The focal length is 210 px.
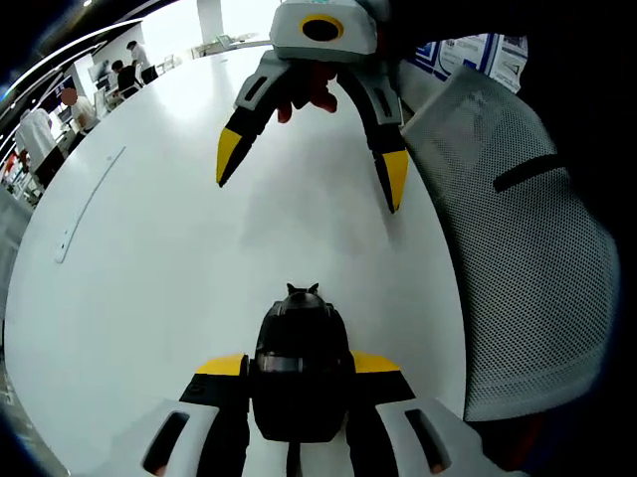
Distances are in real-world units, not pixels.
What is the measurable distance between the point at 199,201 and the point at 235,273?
4.23 inches

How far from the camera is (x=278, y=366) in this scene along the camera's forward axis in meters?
0.073

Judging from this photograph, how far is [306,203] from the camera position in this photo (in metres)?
0.222

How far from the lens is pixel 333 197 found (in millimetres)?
227

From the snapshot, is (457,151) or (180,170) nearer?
(457,151)

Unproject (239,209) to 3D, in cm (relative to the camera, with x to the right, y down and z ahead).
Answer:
(-7.5, -4.4, 21.5)

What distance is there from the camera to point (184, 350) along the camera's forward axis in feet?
0.478

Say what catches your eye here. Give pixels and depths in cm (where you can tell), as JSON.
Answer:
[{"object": "grey mesh chair", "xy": [517, 247]}, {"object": "case", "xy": [299, 338], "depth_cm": 8.2}]

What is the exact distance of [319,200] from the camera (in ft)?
0.735

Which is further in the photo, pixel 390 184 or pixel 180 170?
pixel 180 170

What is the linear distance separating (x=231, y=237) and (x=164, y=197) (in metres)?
0.127

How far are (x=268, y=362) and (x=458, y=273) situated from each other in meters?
0.248

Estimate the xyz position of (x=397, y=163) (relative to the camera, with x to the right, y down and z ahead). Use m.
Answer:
(0.071, -0.070, 0.149)

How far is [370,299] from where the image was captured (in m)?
0.176

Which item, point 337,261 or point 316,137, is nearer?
point 337,261

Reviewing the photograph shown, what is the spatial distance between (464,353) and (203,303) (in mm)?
257

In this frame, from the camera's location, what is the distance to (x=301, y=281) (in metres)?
0.181

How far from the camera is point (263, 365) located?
0.076 metres
